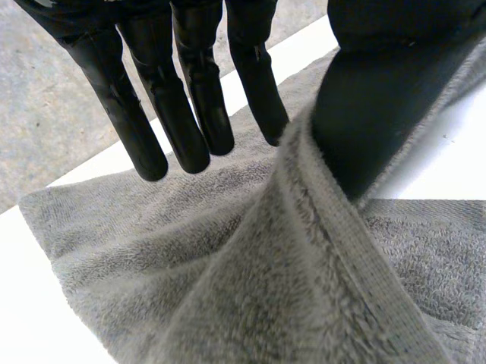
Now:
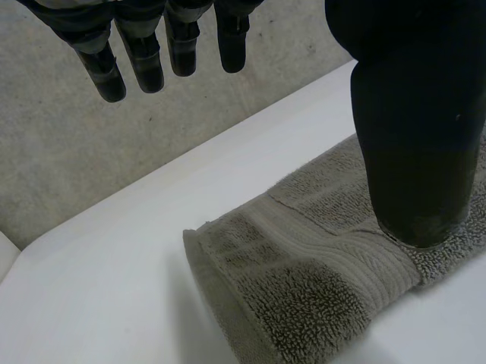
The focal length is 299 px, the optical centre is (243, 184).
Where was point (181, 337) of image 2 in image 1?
out of view
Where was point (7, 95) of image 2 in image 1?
out of view
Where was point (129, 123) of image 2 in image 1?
[9, 131]
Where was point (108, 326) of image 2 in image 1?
out of view
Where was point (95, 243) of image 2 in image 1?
out of view
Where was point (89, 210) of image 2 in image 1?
out of view
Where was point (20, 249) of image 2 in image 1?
out of view
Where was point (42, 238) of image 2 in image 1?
out of view
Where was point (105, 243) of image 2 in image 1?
out of view
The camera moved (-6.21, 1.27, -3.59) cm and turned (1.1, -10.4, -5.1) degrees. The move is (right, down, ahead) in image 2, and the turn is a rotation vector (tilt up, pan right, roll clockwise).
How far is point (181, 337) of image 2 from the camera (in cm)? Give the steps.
In image 1: out of view, so can't triangulate
Estimated depth ≈ 21.3 cm
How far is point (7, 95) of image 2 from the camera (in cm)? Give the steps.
In image 1: out of view, so can't triangulate
Estimated depth ≈ 52.7 cm
